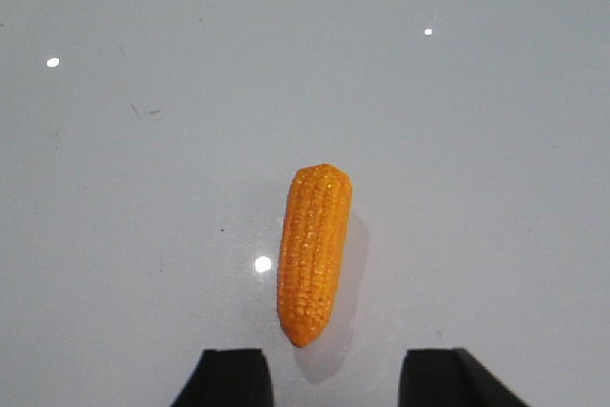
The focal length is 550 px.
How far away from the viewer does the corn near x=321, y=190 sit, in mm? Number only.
387
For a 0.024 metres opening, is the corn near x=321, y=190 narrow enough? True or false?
False.
